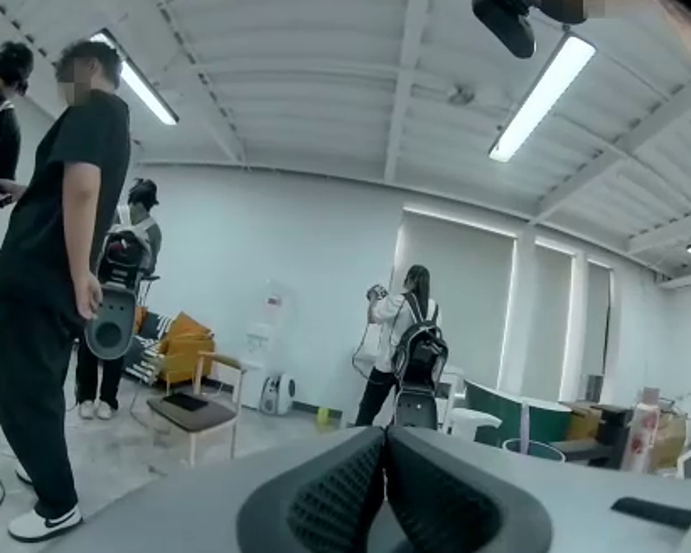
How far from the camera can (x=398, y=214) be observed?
3304 millimetres

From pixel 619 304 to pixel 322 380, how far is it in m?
4.879

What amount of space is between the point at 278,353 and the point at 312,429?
98.5cm

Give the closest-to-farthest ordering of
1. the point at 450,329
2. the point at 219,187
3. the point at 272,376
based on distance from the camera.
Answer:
the point at 272,376 → the point at 450,329 → the point at 219,187

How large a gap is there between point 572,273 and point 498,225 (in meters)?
1.536

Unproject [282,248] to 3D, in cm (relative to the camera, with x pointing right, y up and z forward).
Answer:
(-81.1, 36.0, 328.1)

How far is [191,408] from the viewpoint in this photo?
4.280 feet

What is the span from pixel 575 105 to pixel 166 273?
504.6 cm

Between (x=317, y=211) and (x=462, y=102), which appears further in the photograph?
(x=317, y=211)

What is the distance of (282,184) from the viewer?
345.7 centimetres

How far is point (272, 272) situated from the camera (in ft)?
10.602

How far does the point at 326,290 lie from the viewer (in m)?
3.145

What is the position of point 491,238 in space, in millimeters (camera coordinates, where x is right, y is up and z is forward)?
(2049, 582, 3251)

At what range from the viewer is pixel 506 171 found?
2588mm

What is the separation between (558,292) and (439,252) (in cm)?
201.5

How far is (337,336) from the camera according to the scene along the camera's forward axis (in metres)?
3.027

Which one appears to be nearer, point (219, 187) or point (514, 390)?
point (514, 390)

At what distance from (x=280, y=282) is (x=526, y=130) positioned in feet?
9.812

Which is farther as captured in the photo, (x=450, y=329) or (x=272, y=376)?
(x=450, y=329)

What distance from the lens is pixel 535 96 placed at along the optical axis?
127.5 cm

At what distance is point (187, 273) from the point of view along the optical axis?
332.8 cm

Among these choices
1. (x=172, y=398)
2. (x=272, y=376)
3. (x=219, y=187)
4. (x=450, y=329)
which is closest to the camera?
(x=172, y=398)

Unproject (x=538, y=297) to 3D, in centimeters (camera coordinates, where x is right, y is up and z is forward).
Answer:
(276.4, -25.4, 302.5)
